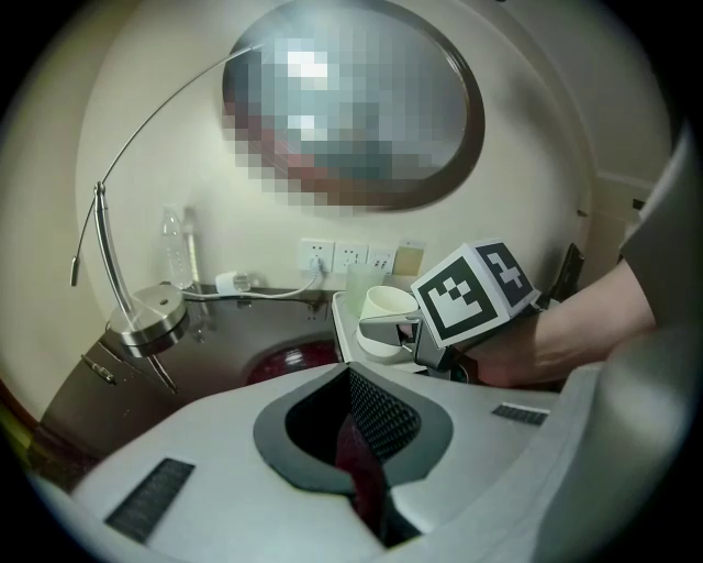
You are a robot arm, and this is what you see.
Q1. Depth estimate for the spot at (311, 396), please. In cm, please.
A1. Roughly 7.3 cm.

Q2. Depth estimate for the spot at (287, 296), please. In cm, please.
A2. Roughly 40.3 cm.

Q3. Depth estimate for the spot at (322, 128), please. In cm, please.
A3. Roughly 31.2 cm.

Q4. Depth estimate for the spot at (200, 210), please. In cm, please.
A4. Roughly 32.6 cm.

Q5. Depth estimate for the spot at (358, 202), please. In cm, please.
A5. Roughly 39.1 cm.

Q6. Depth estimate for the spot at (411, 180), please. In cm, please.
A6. Roughly 40.0 cm.

